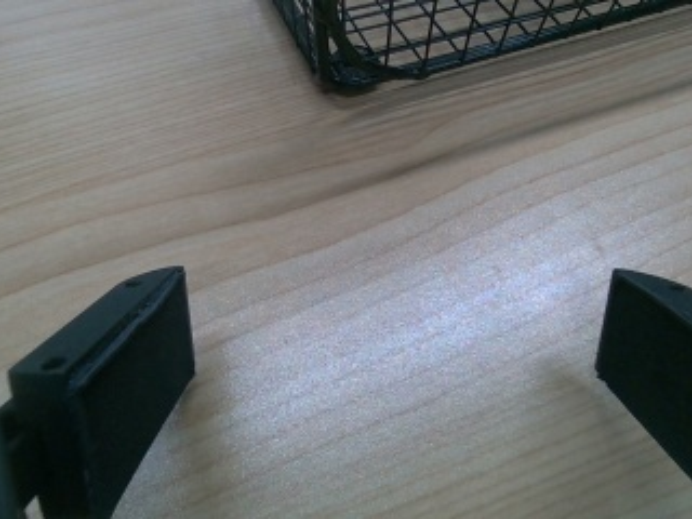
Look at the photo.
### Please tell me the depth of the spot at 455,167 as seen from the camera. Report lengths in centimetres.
13.4 cm

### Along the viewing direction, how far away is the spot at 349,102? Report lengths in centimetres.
14.7 cm

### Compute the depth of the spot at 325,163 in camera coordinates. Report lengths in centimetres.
13.5 cm

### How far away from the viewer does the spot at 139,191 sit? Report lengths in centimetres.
13.1 cm

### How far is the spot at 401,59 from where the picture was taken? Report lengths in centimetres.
15.5 cm

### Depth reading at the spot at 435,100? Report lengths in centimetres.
14.7 cm

